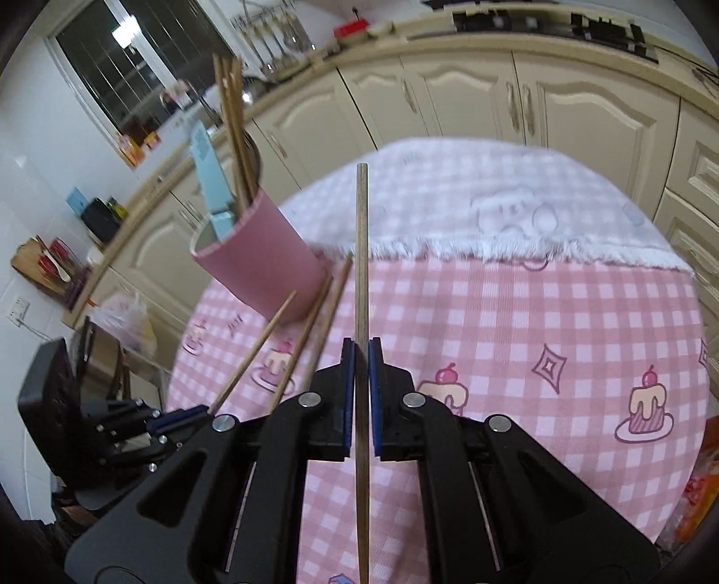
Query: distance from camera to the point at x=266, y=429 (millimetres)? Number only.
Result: 63
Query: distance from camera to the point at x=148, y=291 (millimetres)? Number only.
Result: 975
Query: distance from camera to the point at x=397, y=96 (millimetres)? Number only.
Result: 868
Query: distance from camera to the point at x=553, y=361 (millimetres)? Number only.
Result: 145
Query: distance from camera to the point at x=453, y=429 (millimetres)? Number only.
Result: 64
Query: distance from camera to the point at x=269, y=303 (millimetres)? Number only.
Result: 237
